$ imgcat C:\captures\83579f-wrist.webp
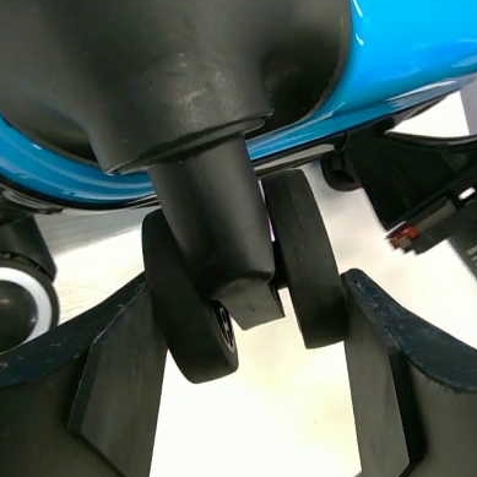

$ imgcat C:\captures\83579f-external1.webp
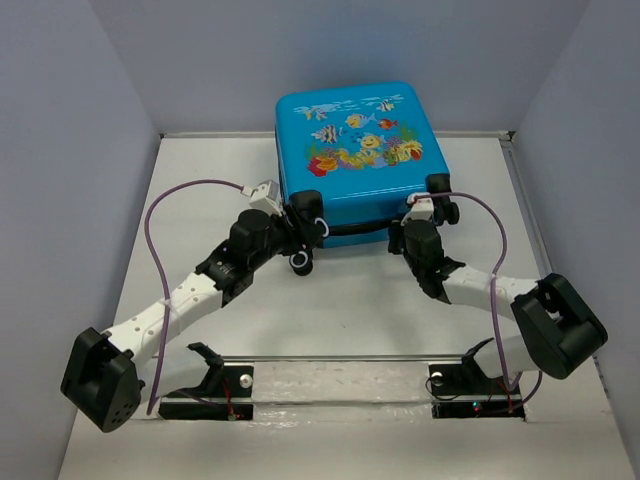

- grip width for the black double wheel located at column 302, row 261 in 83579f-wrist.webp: 1.3 centimetres
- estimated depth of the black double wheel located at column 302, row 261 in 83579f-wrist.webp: 12.3 centimetres
